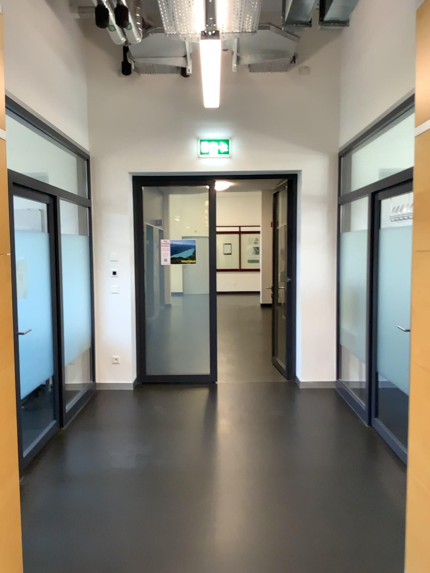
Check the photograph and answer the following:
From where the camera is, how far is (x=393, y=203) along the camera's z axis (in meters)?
3.83

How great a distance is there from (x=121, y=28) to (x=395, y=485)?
13.0 ft

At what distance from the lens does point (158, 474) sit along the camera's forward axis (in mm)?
3424

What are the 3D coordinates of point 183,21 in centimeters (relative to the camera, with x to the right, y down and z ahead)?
(-24, -206, 371)

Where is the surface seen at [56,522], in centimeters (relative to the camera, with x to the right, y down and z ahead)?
(-93, 139, 286)

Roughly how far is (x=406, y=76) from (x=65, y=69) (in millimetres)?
3015

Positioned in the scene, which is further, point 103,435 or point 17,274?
point 103,435

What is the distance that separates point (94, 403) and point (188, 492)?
209 cm

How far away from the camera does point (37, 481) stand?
3.35 metres

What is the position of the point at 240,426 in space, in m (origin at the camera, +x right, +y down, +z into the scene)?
(0.22, 1.23, 4.26)

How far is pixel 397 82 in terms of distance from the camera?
3.52 meters

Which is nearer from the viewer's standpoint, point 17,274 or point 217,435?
point 17,274

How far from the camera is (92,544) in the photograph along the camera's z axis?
263 centimetres

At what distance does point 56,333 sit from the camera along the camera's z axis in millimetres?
4177

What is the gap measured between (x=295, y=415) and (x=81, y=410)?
6.80 feet

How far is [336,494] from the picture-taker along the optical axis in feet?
10.2

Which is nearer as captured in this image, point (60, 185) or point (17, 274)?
point (17, 274)

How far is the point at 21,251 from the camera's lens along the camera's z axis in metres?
3.73

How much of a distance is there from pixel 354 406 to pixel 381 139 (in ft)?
8.06

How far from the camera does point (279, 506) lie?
299 centimetres

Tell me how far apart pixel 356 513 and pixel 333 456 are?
78 centimetres
